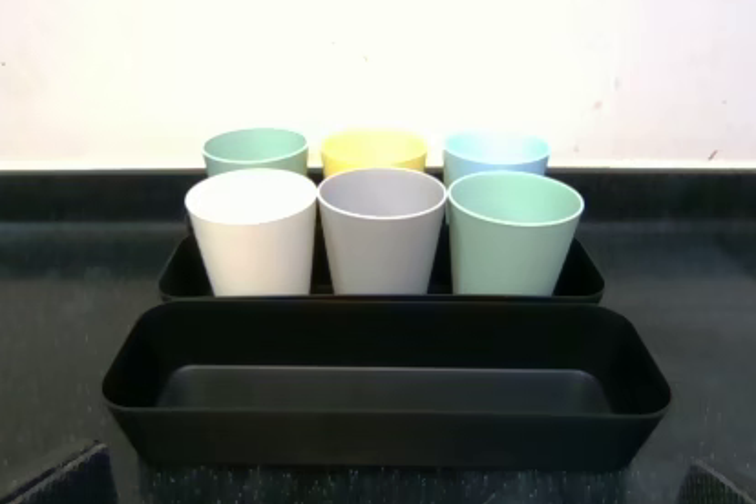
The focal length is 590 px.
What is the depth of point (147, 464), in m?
0.294
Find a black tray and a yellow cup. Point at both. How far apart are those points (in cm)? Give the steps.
Black tray: at (322, 382), depth ≈ 34.0 cm
Yellow cup: at (358, 148), depth ≈ 44.5 cm
Offset in the image plane ≈ 16.3 cm
Depth offset = 44.5 - 34.0 = 10.5 cm
Straight-line distance = sqrt(offset in the image plane^2 + depth offset^2) = sqrt(16.3^2 + 10.5^2) = 19.4 cm
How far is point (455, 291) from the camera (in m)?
0.388
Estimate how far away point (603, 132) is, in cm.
46.6
